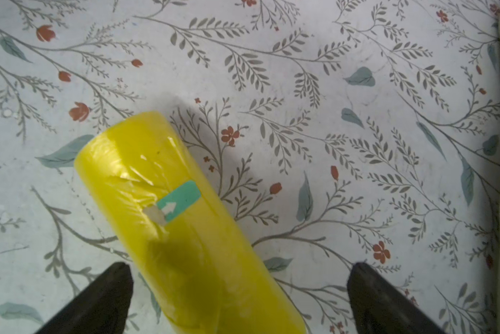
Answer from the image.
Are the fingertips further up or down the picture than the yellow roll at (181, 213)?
Down.

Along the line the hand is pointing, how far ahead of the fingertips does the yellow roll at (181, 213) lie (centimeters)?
2.5 centimeters.

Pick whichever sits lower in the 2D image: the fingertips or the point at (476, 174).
The fingertips.

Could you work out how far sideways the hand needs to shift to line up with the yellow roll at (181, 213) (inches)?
1.1 inches left.

